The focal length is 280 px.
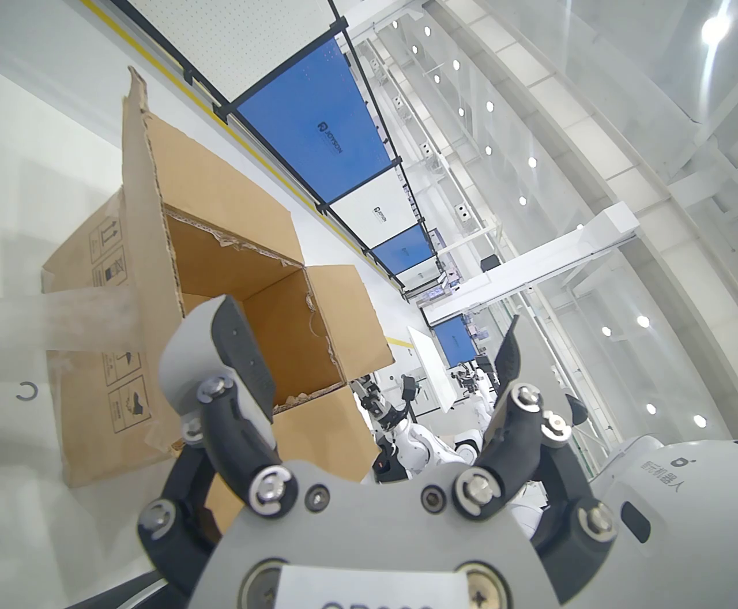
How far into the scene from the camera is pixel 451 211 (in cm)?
643.3

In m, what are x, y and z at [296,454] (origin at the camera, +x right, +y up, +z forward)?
(-0.082, -0.154, 0.277)

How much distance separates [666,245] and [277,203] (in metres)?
5.169

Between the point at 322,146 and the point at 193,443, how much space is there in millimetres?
3119

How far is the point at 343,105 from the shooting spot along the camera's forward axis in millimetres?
2394

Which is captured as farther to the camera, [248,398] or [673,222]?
[673,222]

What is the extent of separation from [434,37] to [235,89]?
6.109 m

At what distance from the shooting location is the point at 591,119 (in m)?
3.993

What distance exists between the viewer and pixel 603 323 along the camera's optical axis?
211.40 inches

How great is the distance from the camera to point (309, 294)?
49.9 centimetres

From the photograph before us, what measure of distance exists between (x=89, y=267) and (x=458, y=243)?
658.2 cm

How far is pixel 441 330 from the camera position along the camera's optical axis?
20.605 feet

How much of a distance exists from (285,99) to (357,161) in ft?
3.165

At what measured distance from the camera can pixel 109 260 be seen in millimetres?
221

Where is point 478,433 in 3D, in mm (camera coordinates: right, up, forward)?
(709, -899, 1900)

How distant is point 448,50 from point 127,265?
26.084ft

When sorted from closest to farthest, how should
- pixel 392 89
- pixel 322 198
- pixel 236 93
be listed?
pixel 236 93 < pixel 322 198 < pixel 392 89

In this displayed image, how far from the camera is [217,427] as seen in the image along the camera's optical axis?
0.231ft

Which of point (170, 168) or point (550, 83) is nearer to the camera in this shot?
point (170, 168)

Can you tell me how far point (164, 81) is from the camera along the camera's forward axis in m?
1.610

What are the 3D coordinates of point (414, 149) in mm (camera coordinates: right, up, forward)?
(870, 3536, 6210)

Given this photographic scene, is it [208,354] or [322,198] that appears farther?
[322,198]

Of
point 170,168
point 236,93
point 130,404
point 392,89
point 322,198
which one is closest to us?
point 130,404
